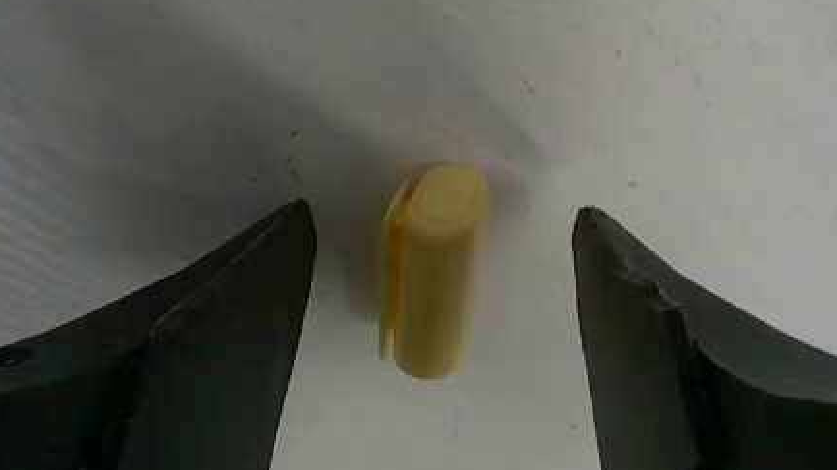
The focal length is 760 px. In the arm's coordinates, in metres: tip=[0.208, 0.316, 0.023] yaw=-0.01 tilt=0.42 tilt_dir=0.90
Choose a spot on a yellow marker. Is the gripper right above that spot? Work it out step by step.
Yellow marker: at (432, 223)
Where the gripper would land: (442, 223)
Error right in the image ≈ -0.004 m
Error up in the image ≈ 0.007 m
Image right, in the arm's axes = (cos(yaw), sin(yaw)) = (cos(-0.01), sin(-0.01)) = (1.000, -0.010)
Image up, in the arm's axes = (-sin(yaw), cos(yaw)) = (0.010, 1.000)
Move = error right · image right + error up · image up = -0.004 · (1.000, -0.010) + 0.007 · (0.010, 1.000) = (-0.004, 0.007) m
Goal = tip + move = (0.208, 0.316) + (-0.004, 0.007) = (0.204, 0.323) m
Length of the move = √((-0.004)² + 0.007²) = 0.008 m
Lined up (within 0.02 m)? 0.008 < 0.02, so yes
